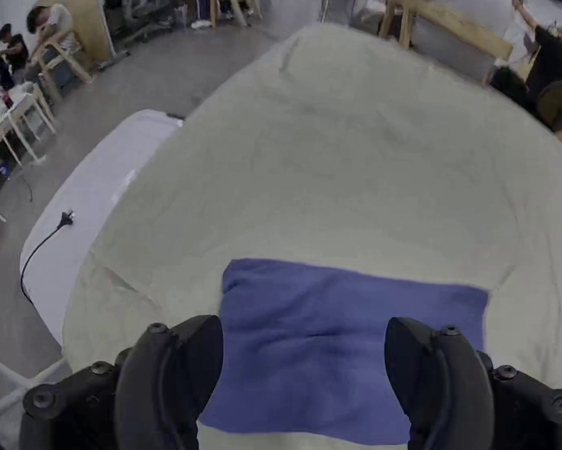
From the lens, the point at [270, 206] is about 26.8 centimeters away.
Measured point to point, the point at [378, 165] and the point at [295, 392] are 30.1 centimeters apart.
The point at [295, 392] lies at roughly 17.2 centimeters from the camera.
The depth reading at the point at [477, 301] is 21.1 centimeters.
